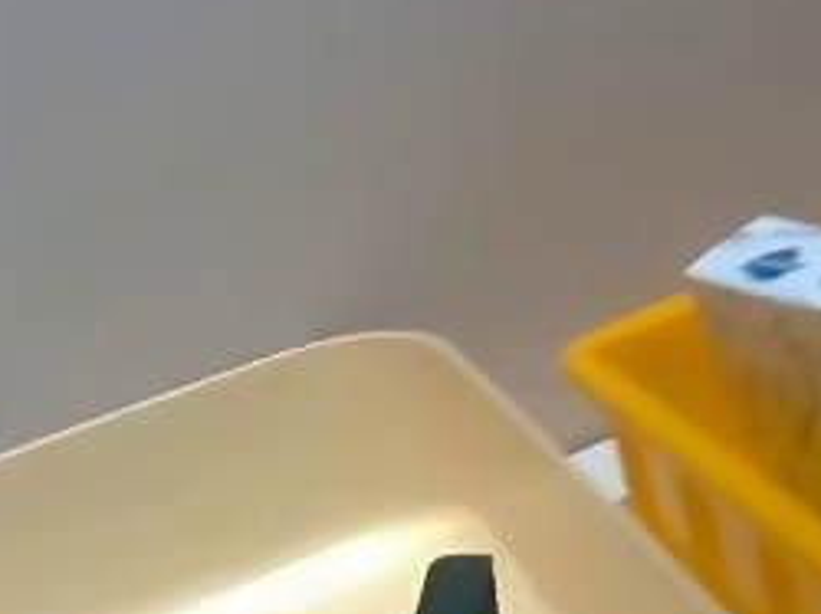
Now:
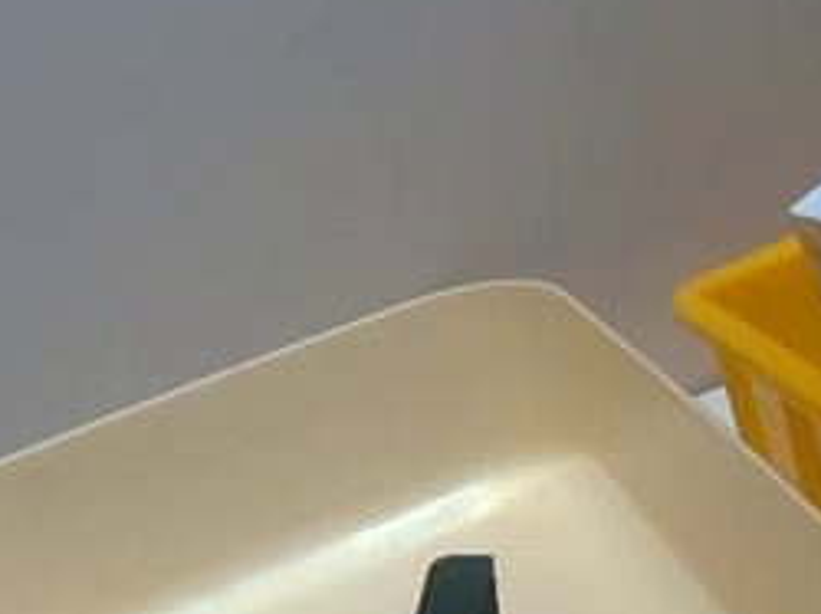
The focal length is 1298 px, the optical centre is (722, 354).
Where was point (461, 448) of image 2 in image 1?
[337, 506]
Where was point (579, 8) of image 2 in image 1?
[469, 52]
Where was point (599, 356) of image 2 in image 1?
[484, 416]
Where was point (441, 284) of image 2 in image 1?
[319, 334]
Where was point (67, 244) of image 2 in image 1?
out of view
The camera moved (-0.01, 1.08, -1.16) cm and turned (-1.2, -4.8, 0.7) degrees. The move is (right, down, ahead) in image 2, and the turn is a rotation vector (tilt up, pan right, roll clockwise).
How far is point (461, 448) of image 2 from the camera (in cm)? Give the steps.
Match in image 1: (337, 506)
Lens distortion: small
Without the rotation = (337, 506) rotated by (1.2, 4.8, -0.7) degrees = (455, 480)
Disparity in y = 480 − 448 = 32 px
Pixels from centre = 480 − 354 = 126 px
Depth = (focal length × move down − pixels from centre × move ahead) ÷ disparity = (1298 × 1.08 − 126 × (-1.16)) ÷ 32 = (1401.84 − (-146.16)) ÷ 32 = 1548 ÷ 32 = 48.4 cm
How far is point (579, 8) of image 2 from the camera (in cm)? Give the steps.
Match in image 1: (469, 52)
Lens distortion: small
Without the rotation = (469, 52) rotated by (1.2, 4.8, -0.7) degrees = (576, 30)
Disparity in y = 30 − 8 = 22 px
Pixels from centre = 30 − 354 = -324 px
Depth = (focal length × move down − pixels from centre × move ahead) ÷ disparity = (1298 × 1.08 − (-324) × (-1.16)) ÷ 22 = (1401.84 − 375.84) ÷ 22 = 1026 ÷ 22 = 46.6 cm
